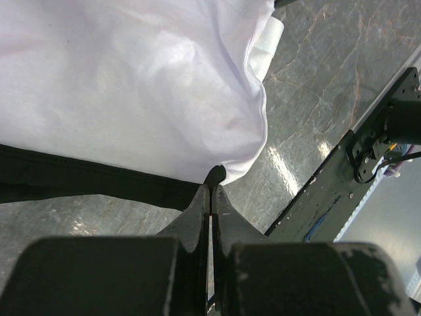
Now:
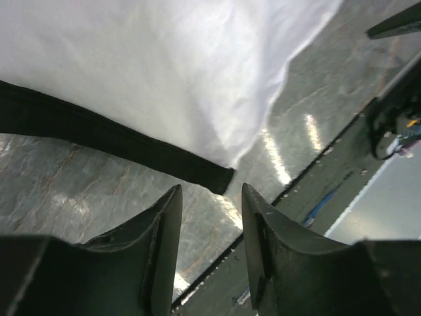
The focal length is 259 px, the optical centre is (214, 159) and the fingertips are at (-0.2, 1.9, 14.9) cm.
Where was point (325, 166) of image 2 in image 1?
[313, 194]
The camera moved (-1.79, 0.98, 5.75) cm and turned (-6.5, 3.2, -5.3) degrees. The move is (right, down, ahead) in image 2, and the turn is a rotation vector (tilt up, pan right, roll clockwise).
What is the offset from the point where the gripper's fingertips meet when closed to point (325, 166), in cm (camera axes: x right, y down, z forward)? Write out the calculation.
Match in image 1: (313, 194)
Lens distortion: small
With the camera's turn undone = (313, 194) rotated by (6.5, -3.2, 5.3) degrees = (294, 172)
Disparity in x = 294 - 325 = -31 px
Pixels from centre = 294 - 214 = 80 px
Depth = (focal length * move right - pixels from centre * move ahead) / disparity = (259 * (-1.79) - 80 * 5.75) / (-31) = (-463.61 - 460) / (-31) = -923.61 / (-31) = 29.8 cm
Right of the camera: about 13.0 cm
Down from the camera: about 0.9 cm
From the fingertips = (right, down, depth) - fingertips = (13.0, 0.9, 29.8) - (-0.2, 1.9, 14.9) = (13.2, -1.0, 14.9) cm
Would closing now pinch that exact spot? no
